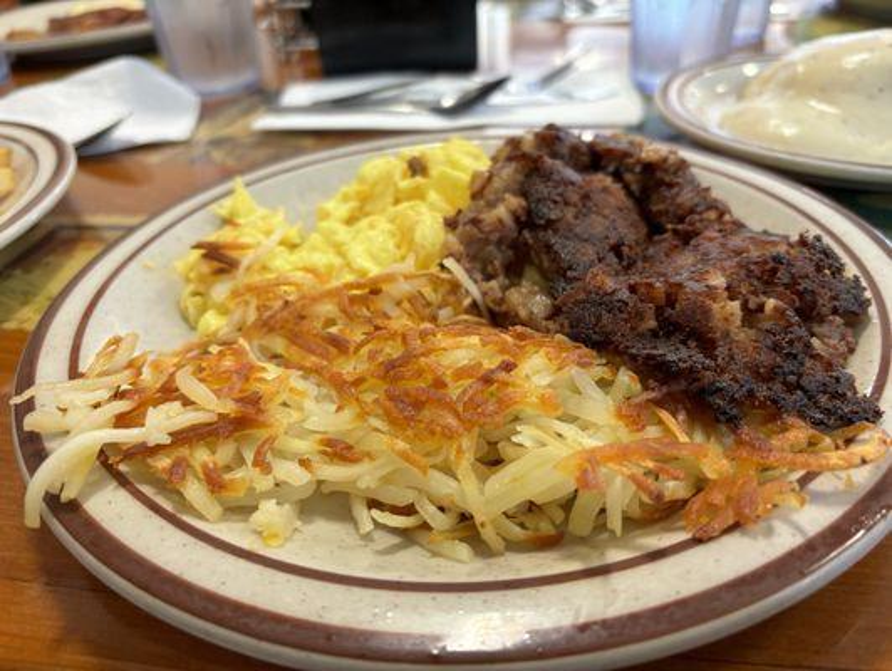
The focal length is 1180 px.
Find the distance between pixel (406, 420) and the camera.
11.7 in

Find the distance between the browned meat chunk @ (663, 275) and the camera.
12.7 in

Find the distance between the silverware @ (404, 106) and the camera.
21.9 in

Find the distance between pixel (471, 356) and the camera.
12.2 in

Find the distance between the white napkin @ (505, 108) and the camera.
21.6 in

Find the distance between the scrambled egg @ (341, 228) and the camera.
15.7 in

